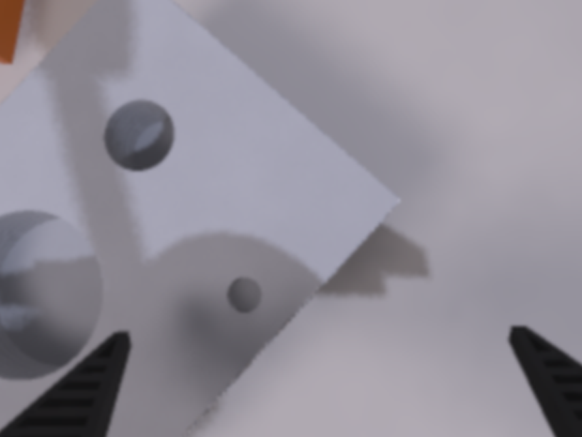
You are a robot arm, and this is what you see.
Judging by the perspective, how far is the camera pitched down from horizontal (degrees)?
83
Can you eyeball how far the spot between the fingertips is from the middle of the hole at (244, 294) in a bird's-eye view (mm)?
24
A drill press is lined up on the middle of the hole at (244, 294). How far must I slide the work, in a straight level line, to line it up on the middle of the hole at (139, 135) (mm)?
58
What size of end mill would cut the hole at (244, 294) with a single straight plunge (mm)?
10
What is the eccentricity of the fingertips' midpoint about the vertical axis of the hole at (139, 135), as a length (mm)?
79
